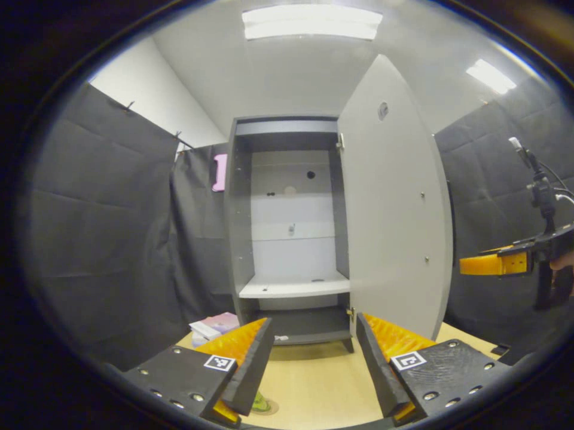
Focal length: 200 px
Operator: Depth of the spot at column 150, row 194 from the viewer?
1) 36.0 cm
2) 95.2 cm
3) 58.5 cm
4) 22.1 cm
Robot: 2
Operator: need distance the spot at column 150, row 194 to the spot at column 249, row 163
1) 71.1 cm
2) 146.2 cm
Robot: 1
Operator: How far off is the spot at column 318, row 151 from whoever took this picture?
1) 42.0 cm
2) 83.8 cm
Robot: 2
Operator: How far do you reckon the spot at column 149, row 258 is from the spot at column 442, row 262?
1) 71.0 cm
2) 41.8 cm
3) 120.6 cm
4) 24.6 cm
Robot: 3
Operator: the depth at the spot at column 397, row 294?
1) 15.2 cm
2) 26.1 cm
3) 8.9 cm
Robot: 2
